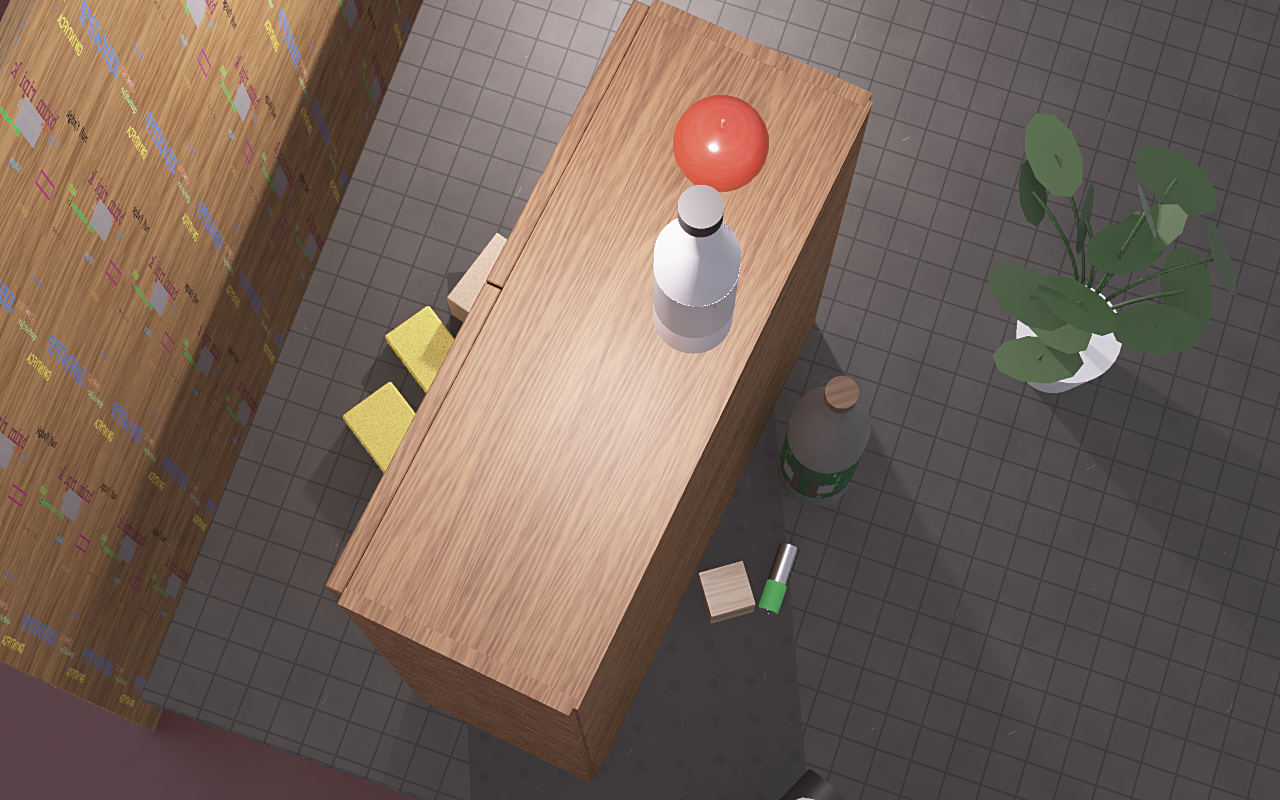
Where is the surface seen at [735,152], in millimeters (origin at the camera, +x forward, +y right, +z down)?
(1507, 70, -182)

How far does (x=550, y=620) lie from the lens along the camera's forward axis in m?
1.48

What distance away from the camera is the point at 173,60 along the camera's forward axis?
1948 mm

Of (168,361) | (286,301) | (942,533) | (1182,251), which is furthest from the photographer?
(286,301)

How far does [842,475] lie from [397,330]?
0.49 meters

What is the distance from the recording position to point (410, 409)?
2083 millimetres

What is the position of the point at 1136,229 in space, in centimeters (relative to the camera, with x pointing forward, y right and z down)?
(179.6, 43.6, -15.0)

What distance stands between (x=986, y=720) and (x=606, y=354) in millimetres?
714

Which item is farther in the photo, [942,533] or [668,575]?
[942,533]

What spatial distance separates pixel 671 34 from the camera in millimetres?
1599

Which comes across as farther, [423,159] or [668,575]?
[423,159]

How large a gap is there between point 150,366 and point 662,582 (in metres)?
0.73

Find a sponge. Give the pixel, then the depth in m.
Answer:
(421, 346), 2.107 m

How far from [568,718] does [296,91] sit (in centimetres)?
110.8

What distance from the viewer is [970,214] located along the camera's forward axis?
7.123 ft

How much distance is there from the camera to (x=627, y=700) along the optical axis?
1945 millimetres

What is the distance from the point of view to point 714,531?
2.08m

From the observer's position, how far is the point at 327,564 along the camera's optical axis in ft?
6.80

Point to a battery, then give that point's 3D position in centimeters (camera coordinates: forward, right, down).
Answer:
(778, 578), at (204.7, 13.8, 17.8)
